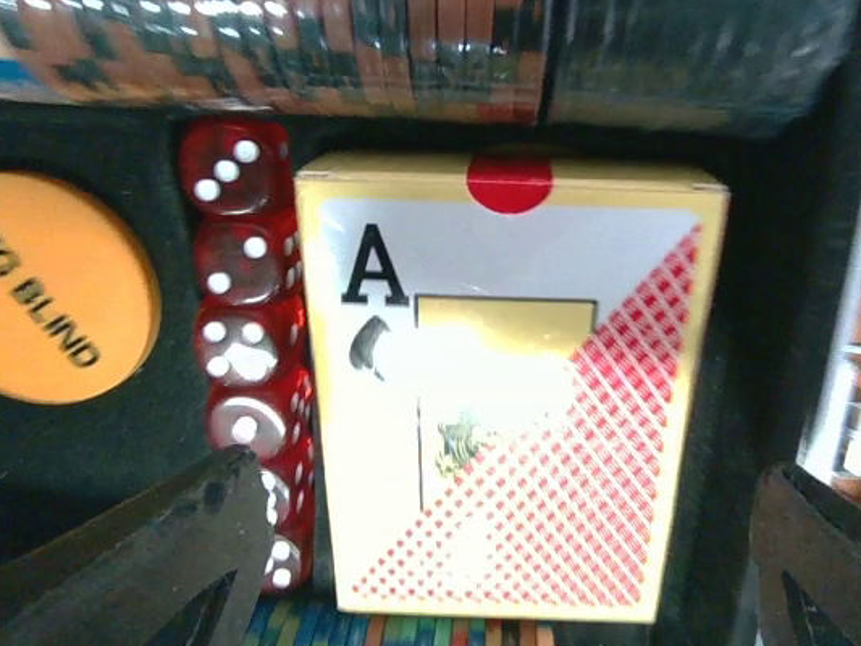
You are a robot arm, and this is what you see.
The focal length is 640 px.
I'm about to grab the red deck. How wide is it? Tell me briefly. About 64 mm, judging by the image.
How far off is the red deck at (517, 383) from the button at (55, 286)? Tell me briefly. 93 mm
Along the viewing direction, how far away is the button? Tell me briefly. Roughly 123 mm.
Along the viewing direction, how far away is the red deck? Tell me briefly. The red deck sits about 107 mm away.
